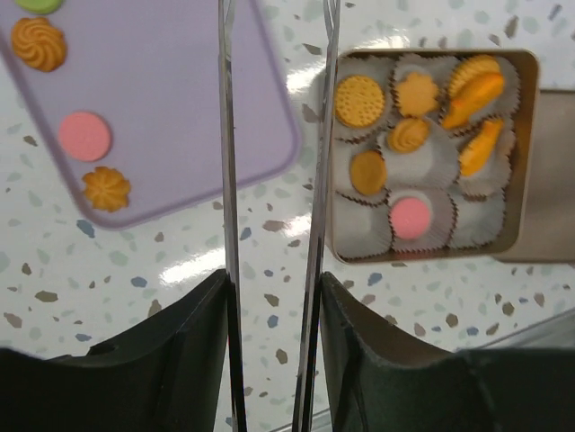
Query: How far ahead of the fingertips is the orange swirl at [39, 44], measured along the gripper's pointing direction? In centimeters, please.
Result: 22.0 cm
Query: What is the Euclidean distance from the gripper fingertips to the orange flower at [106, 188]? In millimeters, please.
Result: 243 mm
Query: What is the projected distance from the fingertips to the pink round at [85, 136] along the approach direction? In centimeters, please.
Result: 18.5 cm
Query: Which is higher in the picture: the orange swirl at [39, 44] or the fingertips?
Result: the orange swirl at [39, 44]
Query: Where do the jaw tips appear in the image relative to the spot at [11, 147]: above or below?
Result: below
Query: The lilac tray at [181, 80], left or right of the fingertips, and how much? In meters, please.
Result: 0.093 m left
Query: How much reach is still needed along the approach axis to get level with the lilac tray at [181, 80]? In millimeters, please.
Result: 225 mm
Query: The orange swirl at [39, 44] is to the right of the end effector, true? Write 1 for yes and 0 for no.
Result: 0
